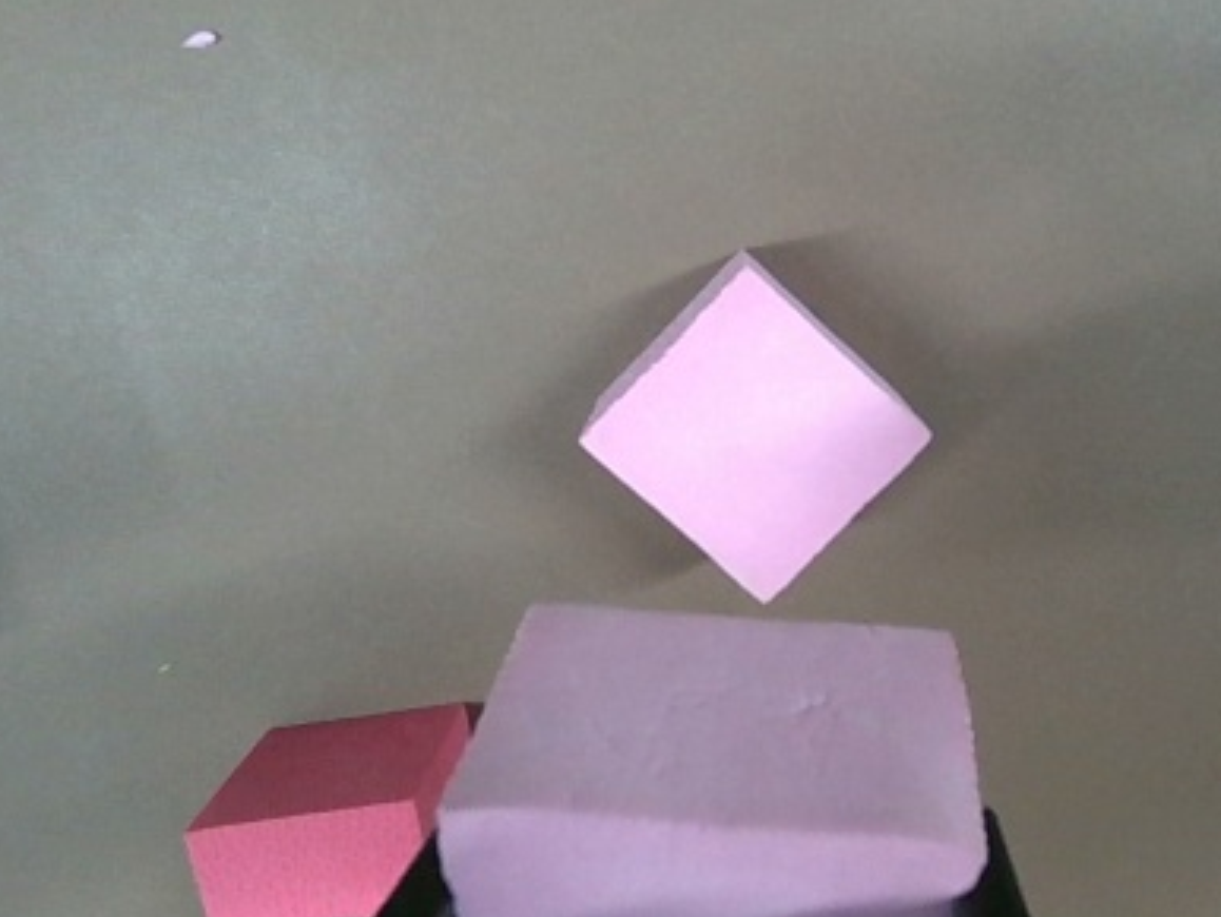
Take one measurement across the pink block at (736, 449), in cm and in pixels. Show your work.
True size ≈ 5.9 cm
Opposite edges: (672, 519), (838, 341)
Size in pixels = √((838 − 672)² + (519 − 341)²) = 243 px
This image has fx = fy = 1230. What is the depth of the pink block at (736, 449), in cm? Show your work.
Depth = focal length × true size / size in pixels = 1230 × 5.9 / 243 = 29.9 cm
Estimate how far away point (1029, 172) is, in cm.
34.6
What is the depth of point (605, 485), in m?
0.359
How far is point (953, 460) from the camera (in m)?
0.364
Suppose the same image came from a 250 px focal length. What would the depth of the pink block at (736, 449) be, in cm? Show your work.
Depth = focal length × true size / size in pixels = 250 × 5.9 / 243 = 6.1 cm
